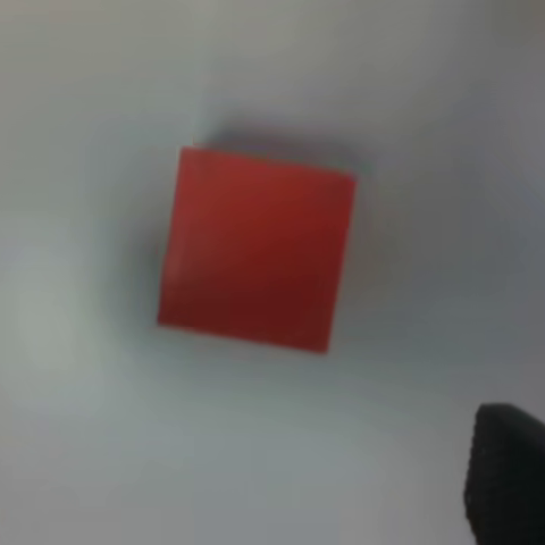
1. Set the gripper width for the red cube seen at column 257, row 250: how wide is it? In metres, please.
It's about 0.039 m across.
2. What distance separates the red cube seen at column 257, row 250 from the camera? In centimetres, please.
That's 15.2 cm.
